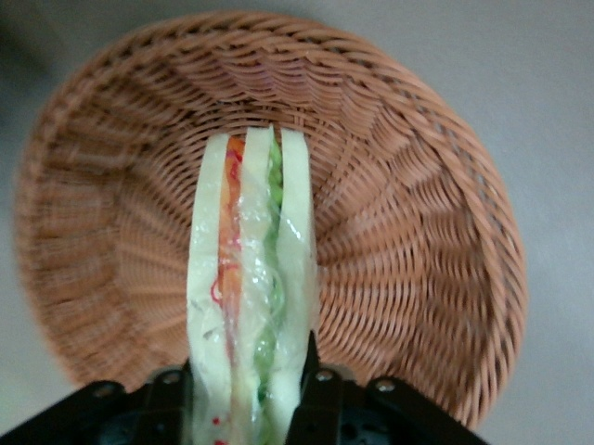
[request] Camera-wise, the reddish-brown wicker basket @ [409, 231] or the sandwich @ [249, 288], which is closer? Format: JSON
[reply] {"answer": "sandwich"}
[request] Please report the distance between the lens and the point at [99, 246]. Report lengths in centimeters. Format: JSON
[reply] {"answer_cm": 24.7}
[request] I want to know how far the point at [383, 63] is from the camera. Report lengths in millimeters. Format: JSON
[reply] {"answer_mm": 154}
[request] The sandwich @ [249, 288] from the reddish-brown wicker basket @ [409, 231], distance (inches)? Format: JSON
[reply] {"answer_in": 4.8}
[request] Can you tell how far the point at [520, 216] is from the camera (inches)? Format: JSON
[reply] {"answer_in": 8.3}
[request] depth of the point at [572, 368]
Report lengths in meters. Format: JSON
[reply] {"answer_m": 0.232}
